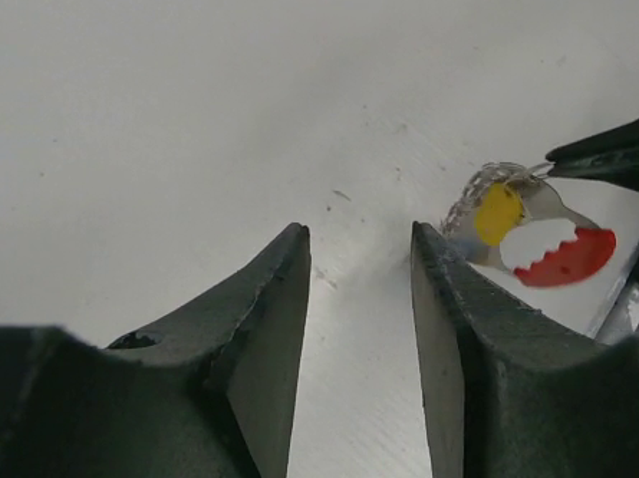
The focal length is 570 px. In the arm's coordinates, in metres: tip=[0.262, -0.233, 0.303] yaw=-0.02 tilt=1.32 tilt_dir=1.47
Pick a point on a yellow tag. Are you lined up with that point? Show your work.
Yellow tag: pixel (500, 213)
Where the gripper would land if lowered vertically: (249, 349)
Offset right in the picture: about 0.114 m
Offset up in the picture: about 0.058 m
Picture right, in the arm's axes = (cos(yaw), sin(yaw)) = (cos(-0.02), sin(-0.02)) = (1.000, -0.020)
Picture up, in the arm's axes = (-sin(yaw), cos(yaw)) = (0.020, 1.000)
Move = offset right * picture right + offset up * picture up = 0.114 * (1.000, -0.020) + 0.058 * (0.020, 1.000) = (0.115, 0.056) m
Goal = tip + move = (0.262, -0.233) + (0.115, 0.056) = (0.377, -0.177) m
Distance to move = sqrt(0.115^2 + 0.056^2) = 0.128 m
Lined up (within 0.02 m)? 0.128 >= 0.02, so no
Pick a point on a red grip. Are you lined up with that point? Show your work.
Red grip: pixel (583, 256)
Where the gripper would land if lowered vertically: (249, 349)
Offset right in the picture: about 0.162 m
Offset up in the picture: about 0.037 m
Picture right, in the arm's axes = (cos(yaw), sin(yaw)) = (cos(-0.02), sin(-0.02)) = (1.000, -0.020)
Picture up, in the arm's axes = (-sin(yaw), cos(yaw)) = (0.020, 1.000)
Move = offset right * picture right + offset up * picture up = 0.162 * (1.000, -0.020) + 0.037 * (0.020, 1.000) = (0.163, 0.034) m
Goal = tip + move = (0.262, -0.233) + (0.163, 0.034) = (0.425, -0.199) m
Distance to move = sqrt(0.163^2 + 0.034^2) = 0.167 m
Lined up (within 0.02 m)? 0.167 >= 0.02, so no
